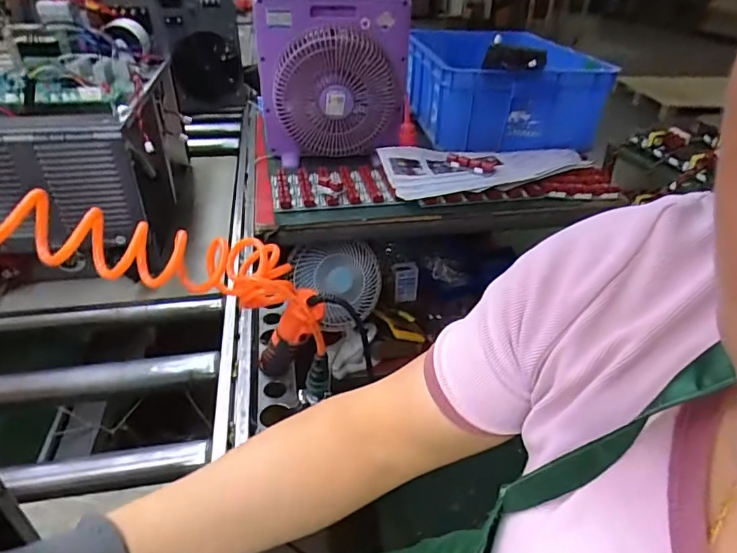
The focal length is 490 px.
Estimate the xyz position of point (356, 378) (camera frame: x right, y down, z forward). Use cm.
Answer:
(-2.8, 23.9, 115.2)

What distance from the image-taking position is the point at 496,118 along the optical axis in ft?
3.88

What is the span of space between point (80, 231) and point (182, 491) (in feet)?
0.81

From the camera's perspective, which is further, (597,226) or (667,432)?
(597,226)

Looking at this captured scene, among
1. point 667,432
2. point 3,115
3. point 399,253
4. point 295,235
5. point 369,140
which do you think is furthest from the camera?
point 399,253

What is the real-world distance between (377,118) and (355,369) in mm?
571

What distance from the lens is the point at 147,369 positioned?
2.176ft

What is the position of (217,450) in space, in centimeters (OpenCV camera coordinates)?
(-17.3, 19.9, 56.3)

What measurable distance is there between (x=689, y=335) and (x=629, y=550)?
93mm

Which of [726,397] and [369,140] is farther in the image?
[369,140]

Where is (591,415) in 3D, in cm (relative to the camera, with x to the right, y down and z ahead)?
(10.4, 6.4, 22.9)

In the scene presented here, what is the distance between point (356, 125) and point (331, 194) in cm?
19.9

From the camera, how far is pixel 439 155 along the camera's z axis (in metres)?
1.11

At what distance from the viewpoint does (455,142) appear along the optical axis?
1191mm

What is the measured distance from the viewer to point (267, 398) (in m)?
0.63

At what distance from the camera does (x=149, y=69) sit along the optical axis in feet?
2.87

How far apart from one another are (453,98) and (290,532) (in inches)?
41.59

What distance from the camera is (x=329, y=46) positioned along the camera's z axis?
3.165 feet

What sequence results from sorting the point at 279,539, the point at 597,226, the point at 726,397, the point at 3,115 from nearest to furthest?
the point at 726,397 → the point at 597,226 → the point at 279,539 → the point at 3,115

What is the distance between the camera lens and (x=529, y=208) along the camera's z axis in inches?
40.49

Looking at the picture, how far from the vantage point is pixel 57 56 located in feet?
2.49

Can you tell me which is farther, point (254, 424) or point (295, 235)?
point (295, 235)

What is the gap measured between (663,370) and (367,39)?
98.2 cm
